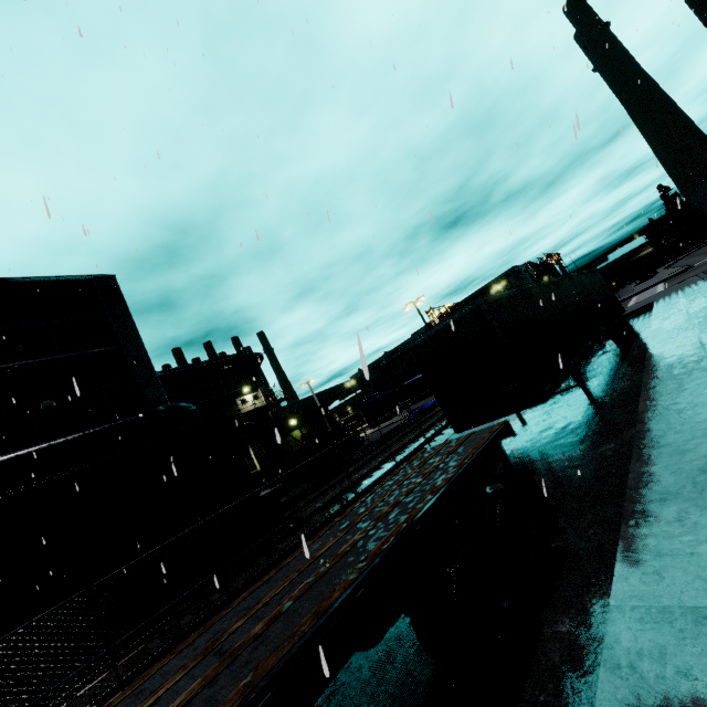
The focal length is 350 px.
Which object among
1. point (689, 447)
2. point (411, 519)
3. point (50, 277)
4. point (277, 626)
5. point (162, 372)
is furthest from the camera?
point (162, 372)

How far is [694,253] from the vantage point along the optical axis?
67.7 meters

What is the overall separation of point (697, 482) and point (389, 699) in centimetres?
420

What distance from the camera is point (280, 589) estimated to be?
152 inches

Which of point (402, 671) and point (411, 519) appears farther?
point (402, 671)

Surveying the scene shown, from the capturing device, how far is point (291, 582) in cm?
392

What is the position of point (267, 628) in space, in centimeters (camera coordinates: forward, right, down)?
(312, -76, 243)

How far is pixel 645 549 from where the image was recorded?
3.42 meters

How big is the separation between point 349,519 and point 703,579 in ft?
12.3

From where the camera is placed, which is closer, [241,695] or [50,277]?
[241,695]

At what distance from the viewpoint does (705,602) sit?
264 centimetres

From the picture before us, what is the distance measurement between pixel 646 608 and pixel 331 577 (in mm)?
2654

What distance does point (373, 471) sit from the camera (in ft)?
49.5

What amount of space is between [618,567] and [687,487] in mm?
1455

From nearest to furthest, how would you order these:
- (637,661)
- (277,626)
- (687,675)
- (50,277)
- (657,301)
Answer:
1. (687,675)
2. (637,661)
3. (277,626)
4. (50,277)
5. (657,301)

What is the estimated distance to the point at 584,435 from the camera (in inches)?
328

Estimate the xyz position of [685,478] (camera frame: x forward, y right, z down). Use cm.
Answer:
(414, 388, 147)

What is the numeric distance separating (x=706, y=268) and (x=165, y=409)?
40389 mm

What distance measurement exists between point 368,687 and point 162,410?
48.0 ft

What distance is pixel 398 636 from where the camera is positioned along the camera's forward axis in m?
4.83

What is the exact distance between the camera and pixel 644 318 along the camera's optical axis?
21.4 m

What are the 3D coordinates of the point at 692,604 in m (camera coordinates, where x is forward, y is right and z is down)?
(2.67, 2.56, 1.90)

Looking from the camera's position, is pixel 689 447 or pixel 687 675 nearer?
pixel 687 675
